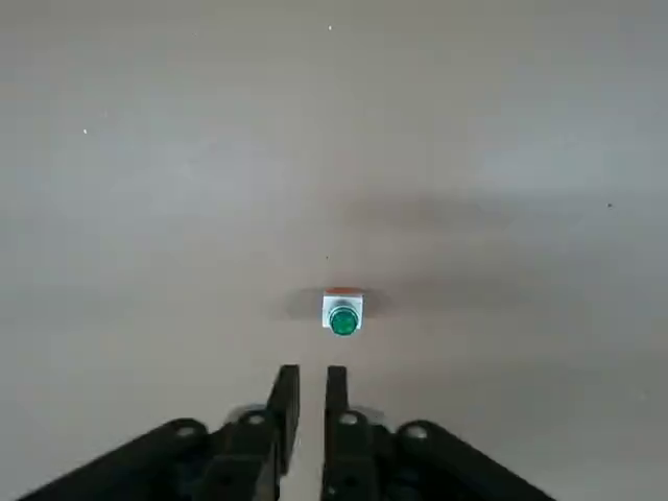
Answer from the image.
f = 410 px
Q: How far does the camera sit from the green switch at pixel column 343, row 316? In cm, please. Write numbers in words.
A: Thirty-five centimetres.
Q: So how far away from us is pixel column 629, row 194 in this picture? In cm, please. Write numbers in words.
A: Forty-one centimetres.
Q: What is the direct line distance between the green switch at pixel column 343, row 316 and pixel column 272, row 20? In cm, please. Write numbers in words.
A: Twenty-eight centimetres.
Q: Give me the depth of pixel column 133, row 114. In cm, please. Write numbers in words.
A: Thirty-nine centimetres.
